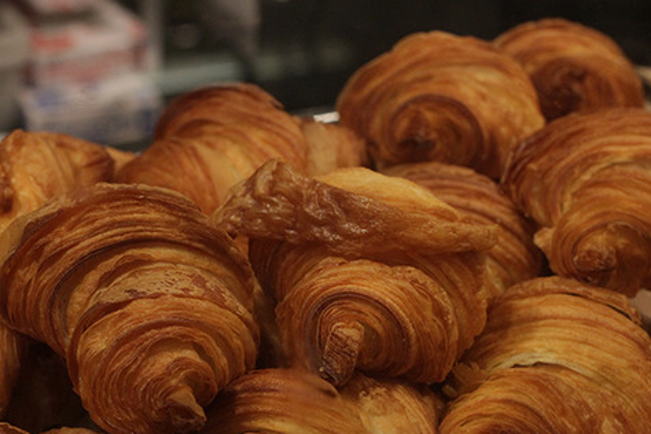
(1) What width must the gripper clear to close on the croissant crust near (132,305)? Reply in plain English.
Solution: A gripper closing on the croissant crust near (132,305) needs an opening of about 83 mm.
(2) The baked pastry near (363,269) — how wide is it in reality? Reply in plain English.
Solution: For the baked pastry near (363,269), the width is 97 mm.
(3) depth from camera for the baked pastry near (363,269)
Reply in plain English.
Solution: The baked pastry near (363,269) sits 516 mm from the camera.
